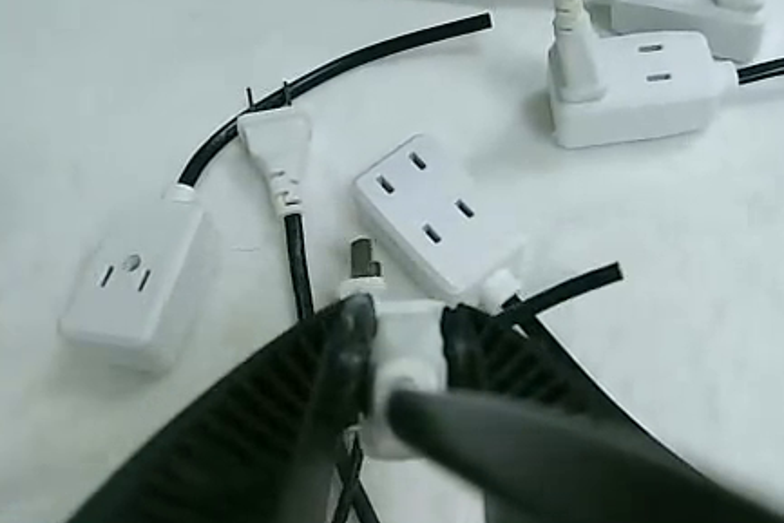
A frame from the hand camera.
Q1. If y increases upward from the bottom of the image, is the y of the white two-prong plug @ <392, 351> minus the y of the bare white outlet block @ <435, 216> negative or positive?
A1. negative

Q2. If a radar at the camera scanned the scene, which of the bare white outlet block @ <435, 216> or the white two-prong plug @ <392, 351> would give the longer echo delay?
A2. the bare white outlet block

